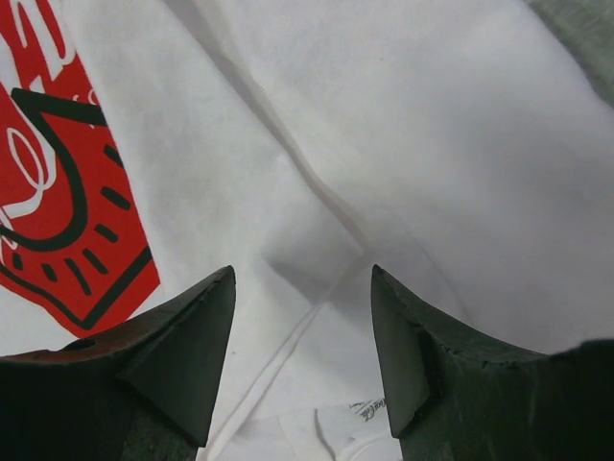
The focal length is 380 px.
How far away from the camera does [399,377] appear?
9.5cm

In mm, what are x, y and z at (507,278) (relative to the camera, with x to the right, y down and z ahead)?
(79, 20, 154)

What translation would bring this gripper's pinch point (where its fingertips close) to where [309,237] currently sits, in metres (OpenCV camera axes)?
(0.003, -0.015, 0.014)

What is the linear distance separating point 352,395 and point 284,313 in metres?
0.063

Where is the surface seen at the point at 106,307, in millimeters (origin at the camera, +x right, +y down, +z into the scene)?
(-117, 45, 211)

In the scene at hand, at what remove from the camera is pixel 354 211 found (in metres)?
0.154

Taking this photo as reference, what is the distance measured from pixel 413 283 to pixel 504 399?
0.116 meters

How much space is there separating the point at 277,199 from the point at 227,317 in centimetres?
5.1

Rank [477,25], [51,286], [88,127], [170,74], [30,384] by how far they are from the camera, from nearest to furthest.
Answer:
[30,384], [477,25], [170,74], [88,127], [51,286]

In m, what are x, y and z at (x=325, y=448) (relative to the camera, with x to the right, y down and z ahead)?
(0.007, 0.134, 0.228)

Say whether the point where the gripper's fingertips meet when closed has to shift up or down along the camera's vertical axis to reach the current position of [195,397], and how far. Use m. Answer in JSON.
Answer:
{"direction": "down", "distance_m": 0.027}

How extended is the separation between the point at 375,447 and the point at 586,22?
22.1cm

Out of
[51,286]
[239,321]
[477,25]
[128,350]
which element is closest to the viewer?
[128,350]

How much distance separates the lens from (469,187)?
0.141m

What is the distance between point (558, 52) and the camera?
0.116 metres

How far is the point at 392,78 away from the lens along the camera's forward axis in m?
0.129

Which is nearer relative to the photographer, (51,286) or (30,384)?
(30,384)

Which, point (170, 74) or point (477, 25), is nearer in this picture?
point (477, 25)

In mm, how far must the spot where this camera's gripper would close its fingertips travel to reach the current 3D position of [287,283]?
29

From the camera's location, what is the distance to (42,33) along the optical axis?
0.145 m

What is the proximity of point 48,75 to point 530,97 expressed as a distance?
0.599 ft

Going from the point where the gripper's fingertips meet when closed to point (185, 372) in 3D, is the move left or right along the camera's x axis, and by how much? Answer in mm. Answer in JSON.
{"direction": "left", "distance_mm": 27}

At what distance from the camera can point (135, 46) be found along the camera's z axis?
13.5cm

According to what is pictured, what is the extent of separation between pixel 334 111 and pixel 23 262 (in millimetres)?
195

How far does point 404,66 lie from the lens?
0.126 m

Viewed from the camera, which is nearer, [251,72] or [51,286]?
[251,72]

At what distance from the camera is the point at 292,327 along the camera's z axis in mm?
188
